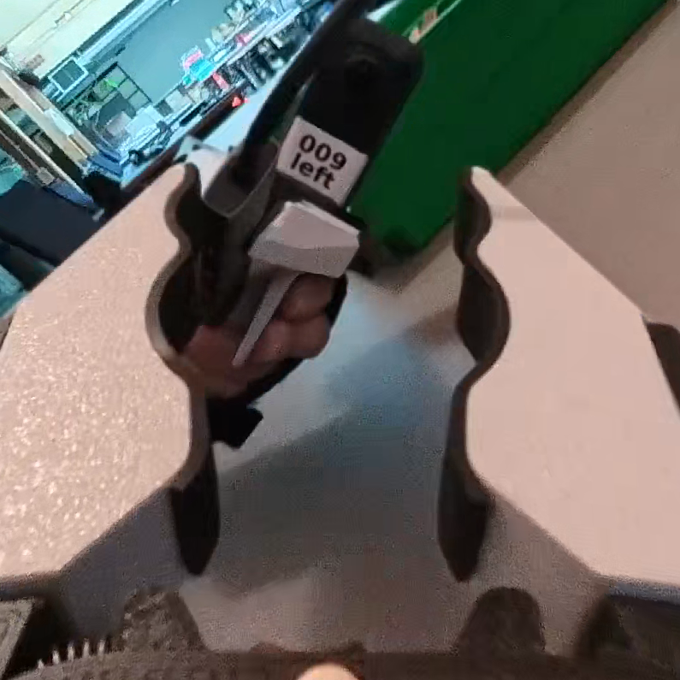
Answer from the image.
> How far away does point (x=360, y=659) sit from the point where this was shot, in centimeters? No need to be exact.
Around 6cm
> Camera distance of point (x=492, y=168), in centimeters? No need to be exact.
Around 43cm
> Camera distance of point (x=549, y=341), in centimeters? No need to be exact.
Around 9cm
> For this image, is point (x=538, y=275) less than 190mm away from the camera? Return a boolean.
True
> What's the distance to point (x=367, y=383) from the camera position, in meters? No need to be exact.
Around 0.37m
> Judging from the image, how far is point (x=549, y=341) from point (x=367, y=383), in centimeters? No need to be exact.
Around 28cm
